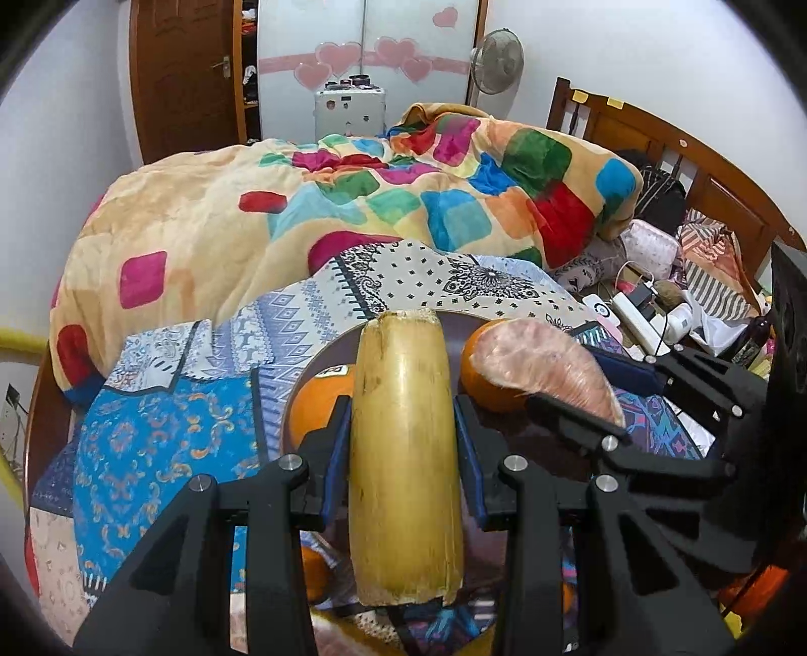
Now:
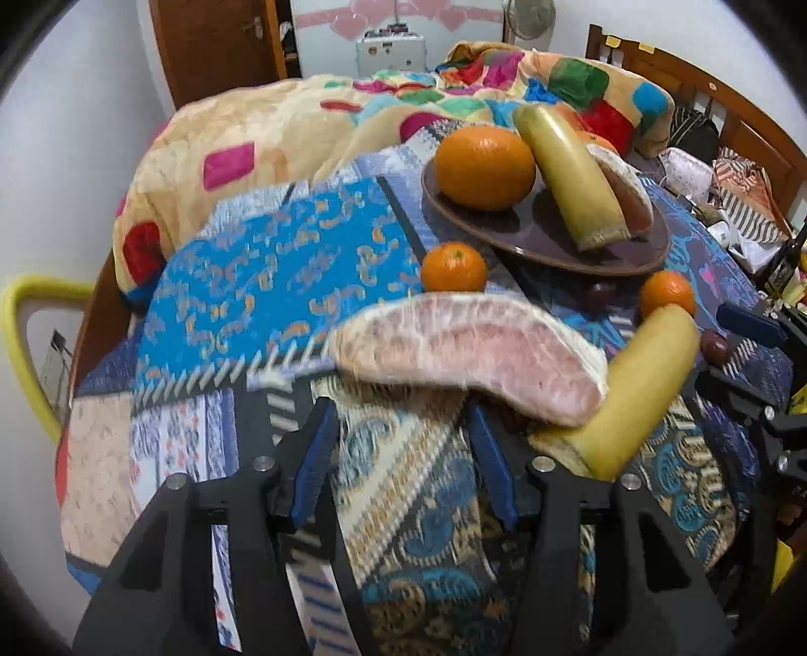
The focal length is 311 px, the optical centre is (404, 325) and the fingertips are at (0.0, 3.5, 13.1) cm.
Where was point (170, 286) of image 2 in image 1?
[84, 473]
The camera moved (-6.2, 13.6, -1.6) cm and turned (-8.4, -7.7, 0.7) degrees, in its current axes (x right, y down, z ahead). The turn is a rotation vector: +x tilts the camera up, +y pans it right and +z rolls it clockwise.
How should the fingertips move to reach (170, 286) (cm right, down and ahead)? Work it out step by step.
Match in image 1: (84, 473)
Lens distortion: too large to triangulate
Depth ≈ 19.0 cm
Right of the camera ≈ -18.2 cm
Down from the camera ≈ -3.0 cm
From the fingertips = (right, down, depth) - fingertips = (-18.2, -3.0, 19.0) - (0.0, 3.5, 13.1) = (-18.2, -6.5, 5.9) cm
Between the fingers? no
